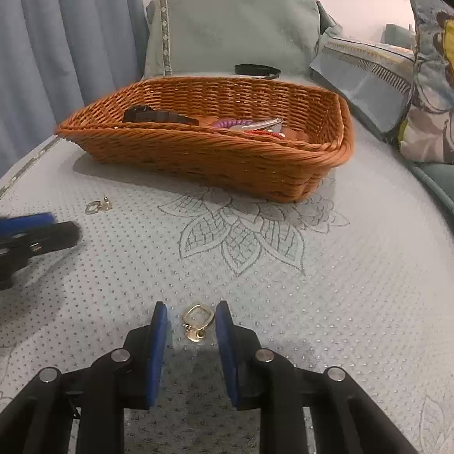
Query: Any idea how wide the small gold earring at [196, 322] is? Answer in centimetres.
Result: About 1.5 cm
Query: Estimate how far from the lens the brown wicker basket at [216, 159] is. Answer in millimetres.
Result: About 159 mm
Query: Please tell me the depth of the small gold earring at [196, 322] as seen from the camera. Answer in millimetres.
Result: About 124 mm
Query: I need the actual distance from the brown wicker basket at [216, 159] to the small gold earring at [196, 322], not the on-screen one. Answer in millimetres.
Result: About 109 mm
